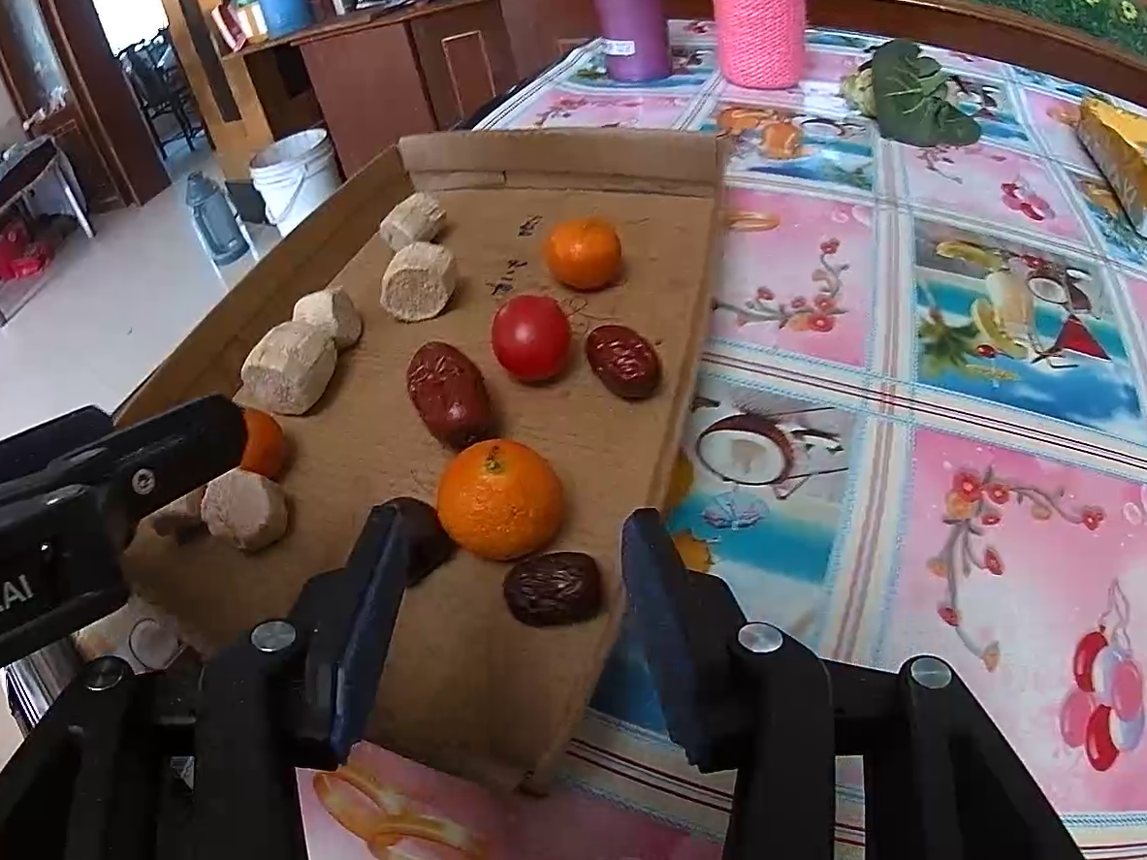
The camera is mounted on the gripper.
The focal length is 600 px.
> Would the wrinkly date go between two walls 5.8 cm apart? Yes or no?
yes
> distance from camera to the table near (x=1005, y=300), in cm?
20.6 cm
